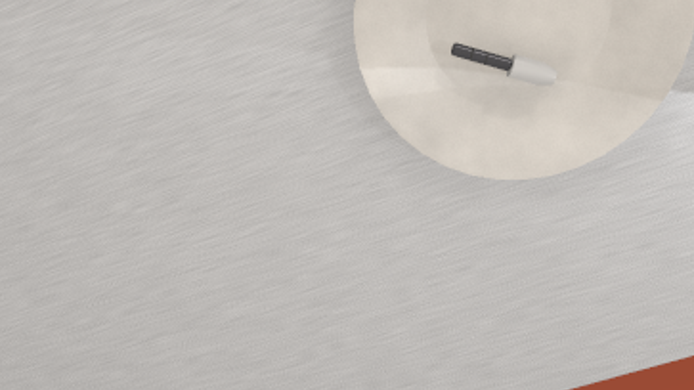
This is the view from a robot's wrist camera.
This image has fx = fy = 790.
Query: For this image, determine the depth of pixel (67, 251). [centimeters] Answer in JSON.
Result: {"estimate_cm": 45.4}
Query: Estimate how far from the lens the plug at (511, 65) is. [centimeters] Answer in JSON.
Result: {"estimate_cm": 38.1}
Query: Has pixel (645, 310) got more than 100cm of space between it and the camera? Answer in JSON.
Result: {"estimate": false}
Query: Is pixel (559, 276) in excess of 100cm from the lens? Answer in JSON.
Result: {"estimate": false}
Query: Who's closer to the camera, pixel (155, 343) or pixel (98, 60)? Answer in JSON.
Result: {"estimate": "pixel (98, 60)"}
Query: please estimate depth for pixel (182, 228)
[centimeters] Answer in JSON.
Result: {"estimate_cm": 44.3}
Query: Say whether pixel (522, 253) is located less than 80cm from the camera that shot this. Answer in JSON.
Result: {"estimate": true}
